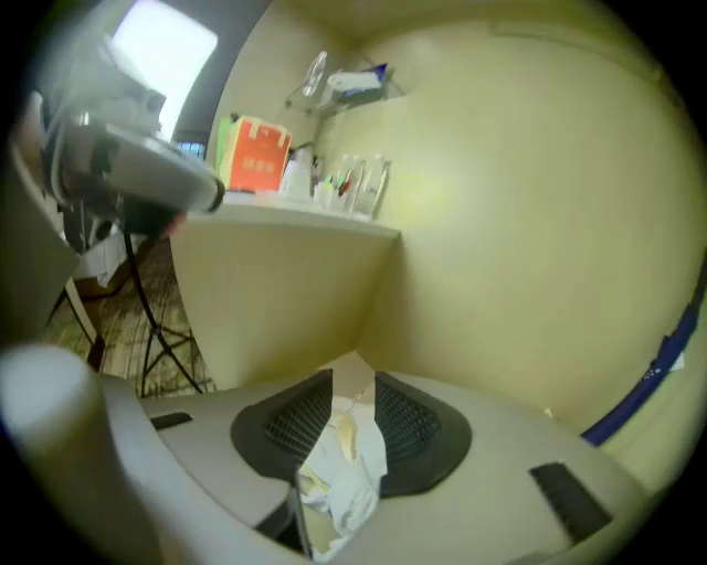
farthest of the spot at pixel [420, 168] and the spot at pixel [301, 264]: the spot at pixel [420, 168]
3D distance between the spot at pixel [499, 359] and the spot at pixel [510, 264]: 9.9 in
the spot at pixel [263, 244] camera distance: 10.6 in
